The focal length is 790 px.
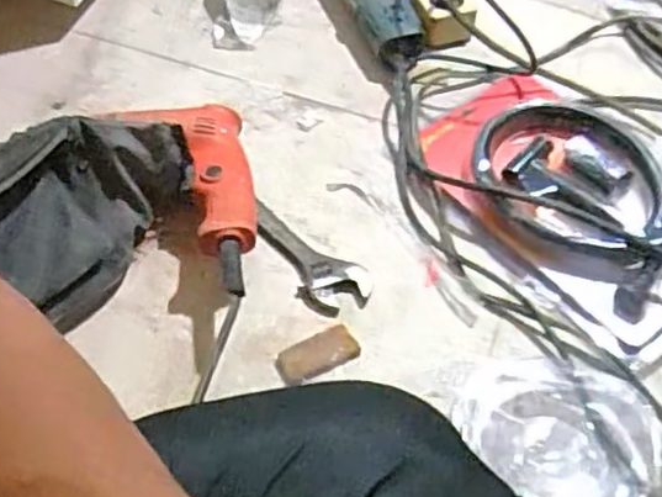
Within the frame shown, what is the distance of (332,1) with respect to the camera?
896mm

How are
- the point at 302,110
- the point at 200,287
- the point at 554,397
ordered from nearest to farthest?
the point at 554,397, the point at 200,287, the point at 302,110

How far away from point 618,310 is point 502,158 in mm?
162

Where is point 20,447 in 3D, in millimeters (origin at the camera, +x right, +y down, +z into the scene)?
(-122, 78, 311)

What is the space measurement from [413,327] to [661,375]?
0.190m

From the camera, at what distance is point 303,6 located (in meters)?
0.895

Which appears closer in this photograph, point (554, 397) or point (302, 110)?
point (554, 397)

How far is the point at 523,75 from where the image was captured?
80.1 cm

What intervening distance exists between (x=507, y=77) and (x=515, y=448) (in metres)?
0.393

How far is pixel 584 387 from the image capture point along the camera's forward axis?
1.998 ft

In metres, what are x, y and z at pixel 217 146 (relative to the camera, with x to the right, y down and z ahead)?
(-0.100, -0.090, 0.685)

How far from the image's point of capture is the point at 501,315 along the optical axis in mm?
657

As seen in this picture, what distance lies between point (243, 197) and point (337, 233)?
0.338ft

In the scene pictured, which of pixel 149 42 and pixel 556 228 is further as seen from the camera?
pixel 149 42

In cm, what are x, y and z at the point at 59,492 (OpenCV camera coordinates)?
(-10.8, 9.6, 31.6)

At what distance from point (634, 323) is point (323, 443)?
321mm

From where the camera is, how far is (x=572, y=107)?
75.7 centimetres

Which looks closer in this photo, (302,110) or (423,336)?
(423,336)

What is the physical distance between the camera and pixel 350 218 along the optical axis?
0.719 meters

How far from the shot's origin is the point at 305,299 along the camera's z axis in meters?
0.656

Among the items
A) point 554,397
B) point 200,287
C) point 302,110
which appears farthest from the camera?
point 302,110

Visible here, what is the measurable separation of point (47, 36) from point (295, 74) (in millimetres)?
287

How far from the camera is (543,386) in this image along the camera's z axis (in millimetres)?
607
